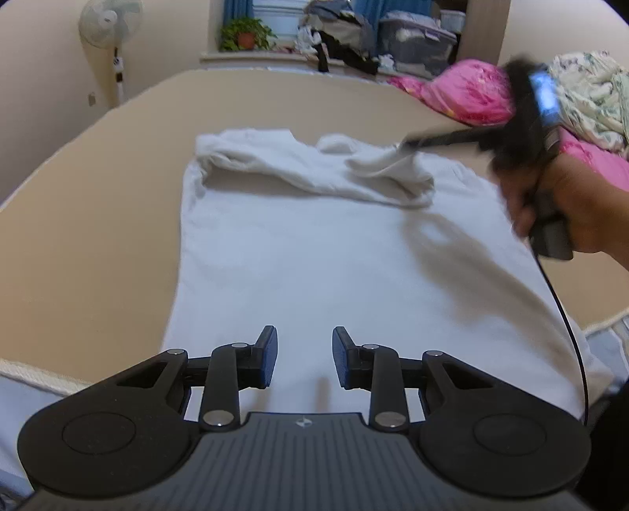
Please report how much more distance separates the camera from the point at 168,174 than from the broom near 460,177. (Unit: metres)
This photo doesn't show any broom.
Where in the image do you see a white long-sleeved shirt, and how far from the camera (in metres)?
314,251, 0.297 metres
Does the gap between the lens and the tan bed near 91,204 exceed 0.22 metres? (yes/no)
Yes
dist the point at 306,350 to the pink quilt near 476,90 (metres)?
1.332 metres
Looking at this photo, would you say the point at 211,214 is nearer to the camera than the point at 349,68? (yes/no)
Yes
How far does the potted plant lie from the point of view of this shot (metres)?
1.731 metres
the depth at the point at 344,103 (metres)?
0.844 metres
